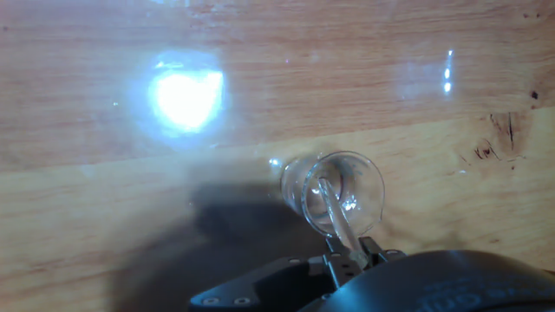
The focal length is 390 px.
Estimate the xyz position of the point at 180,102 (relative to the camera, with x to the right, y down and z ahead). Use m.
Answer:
(-0.096, -0.051, 0.367)

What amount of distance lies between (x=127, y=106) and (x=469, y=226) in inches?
15.06

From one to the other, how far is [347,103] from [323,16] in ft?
0.295

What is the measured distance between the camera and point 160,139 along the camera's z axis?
364 mm

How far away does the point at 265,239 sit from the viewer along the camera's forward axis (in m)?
0.391

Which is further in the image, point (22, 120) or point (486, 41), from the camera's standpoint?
point (486, 41)

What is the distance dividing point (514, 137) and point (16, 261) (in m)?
0.521

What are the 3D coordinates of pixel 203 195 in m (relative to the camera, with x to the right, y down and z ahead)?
(-0.076, 0.036, 0.375)

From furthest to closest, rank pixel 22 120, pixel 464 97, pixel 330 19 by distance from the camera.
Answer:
pixel 464 97
pixel 330 19
pixel 22 120

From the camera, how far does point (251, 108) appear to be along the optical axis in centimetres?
38.3

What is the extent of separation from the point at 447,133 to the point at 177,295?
328 mm

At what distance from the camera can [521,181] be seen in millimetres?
456

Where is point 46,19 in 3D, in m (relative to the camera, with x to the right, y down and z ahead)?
(-0.204, -0.119, 0.339)

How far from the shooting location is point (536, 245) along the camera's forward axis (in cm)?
46.6

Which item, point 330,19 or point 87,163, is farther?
point 330,19

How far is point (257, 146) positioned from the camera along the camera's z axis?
1.264ft

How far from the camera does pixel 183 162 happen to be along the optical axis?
14.56 inches

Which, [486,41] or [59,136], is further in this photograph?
[486,41]

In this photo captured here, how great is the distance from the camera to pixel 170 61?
1.193 feet

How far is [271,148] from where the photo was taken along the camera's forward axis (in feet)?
1.274

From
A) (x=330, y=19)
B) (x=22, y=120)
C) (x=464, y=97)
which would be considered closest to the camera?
(x=22, y=120)

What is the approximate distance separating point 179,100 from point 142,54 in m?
0.052

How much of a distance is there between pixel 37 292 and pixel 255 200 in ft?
0.681
